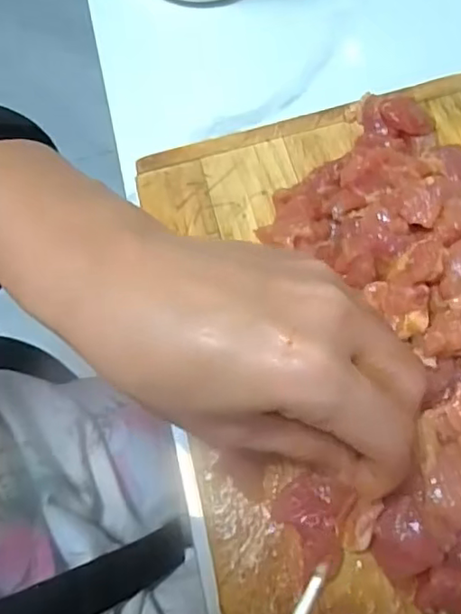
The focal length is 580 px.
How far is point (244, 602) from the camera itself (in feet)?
0.76

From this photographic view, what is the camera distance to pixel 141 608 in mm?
449

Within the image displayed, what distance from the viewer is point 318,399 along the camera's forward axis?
0.17 m

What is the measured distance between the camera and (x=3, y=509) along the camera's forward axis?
414 mm

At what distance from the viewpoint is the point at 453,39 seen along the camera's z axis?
42.1 centimetres

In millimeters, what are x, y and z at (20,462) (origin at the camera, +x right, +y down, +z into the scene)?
(-139, 100, 439)

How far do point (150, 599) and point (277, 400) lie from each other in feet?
1.10

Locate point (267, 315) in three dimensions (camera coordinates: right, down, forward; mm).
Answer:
(13, 1, 179)

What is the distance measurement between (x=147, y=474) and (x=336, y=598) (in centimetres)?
28.5

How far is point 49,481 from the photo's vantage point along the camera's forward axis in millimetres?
434

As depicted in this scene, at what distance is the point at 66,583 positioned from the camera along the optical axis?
40.3 centimetres

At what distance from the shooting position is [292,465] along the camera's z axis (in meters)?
0.24

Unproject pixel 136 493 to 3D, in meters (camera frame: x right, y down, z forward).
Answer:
(-0.067, 0.136, 0.485)

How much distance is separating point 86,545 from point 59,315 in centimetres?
28.5

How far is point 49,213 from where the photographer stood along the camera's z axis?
0.21m
